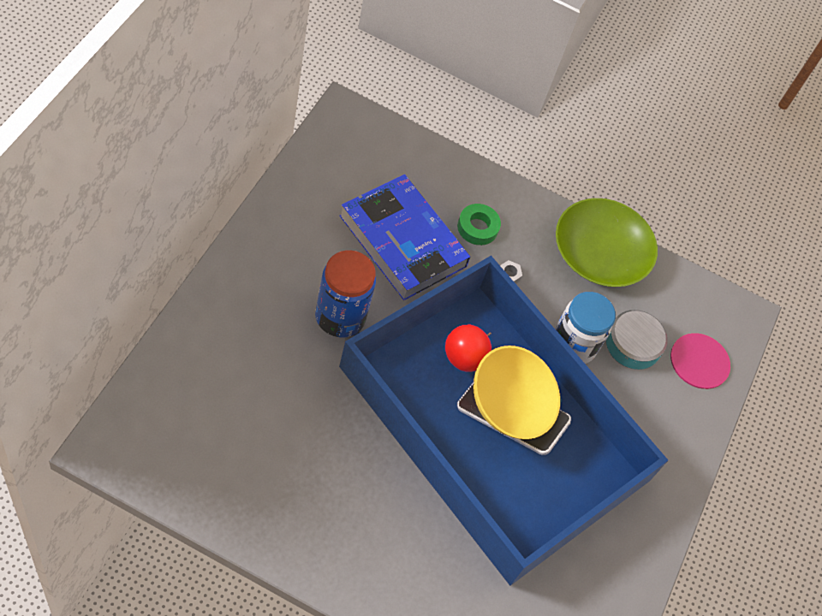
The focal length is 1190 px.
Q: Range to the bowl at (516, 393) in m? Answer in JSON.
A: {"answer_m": 1.64}
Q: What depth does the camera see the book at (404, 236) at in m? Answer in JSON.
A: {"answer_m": 1.76}
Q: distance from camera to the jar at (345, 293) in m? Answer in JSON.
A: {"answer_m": 1.59}
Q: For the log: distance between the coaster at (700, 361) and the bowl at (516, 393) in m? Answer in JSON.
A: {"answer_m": 0.31}
